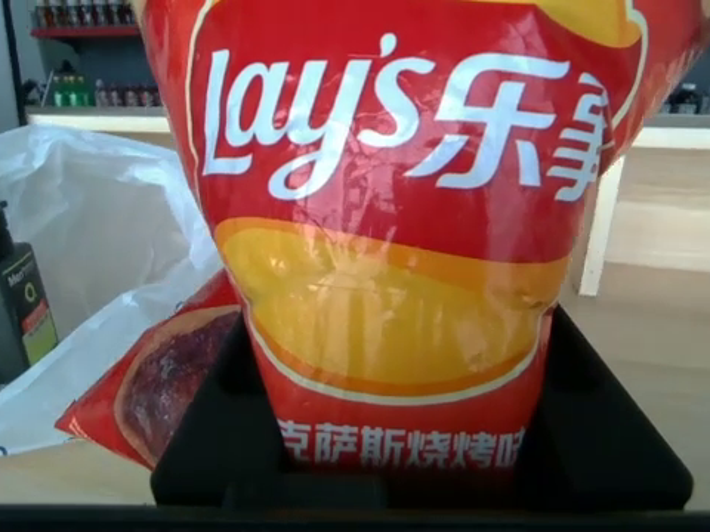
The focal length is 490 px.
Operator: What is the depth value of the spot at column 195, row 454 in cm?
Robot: Roughly 7 centimeters.
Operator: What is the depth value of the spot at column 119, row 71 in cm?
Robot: Roughly 193 centimeters.
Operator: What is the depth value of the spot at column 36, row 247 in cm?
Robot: Roughly 42 centimeters.
